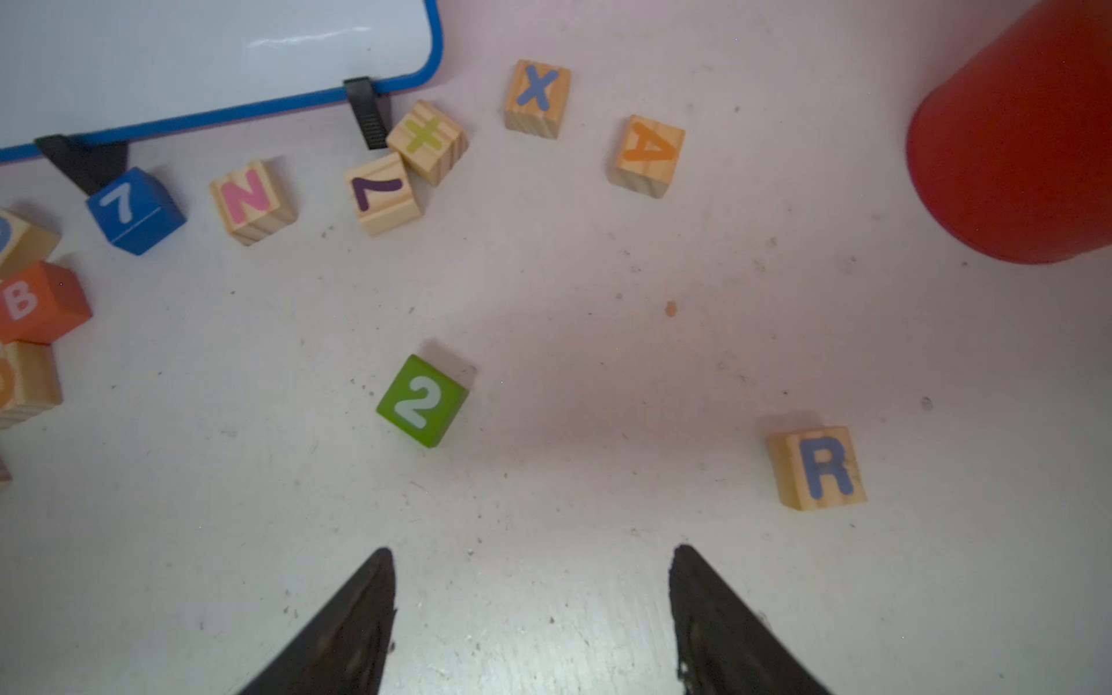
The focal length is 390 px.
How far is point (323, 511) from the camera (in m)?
0.184
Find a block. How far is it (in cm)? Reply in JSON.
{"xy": [816, 469], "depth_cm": 17.3}
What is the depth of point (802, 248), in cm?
20.8
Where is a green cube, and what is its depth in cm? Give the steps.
Position in the image: (423, 399)
Edges: (392, 382), (451, 421)
Span in the image = √((451 − 392)² + (421 − 382)²) = 71 px
Real span ≈ 3.2 cm
Distance = focal length × real span ÷ span in the image = 390 × 3.2 ÷ 71 = 17.6 cm
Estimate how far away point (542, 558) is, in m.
0.180
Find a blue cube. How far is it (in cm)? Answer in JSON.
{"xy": [136, 213], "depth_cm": 19.8}
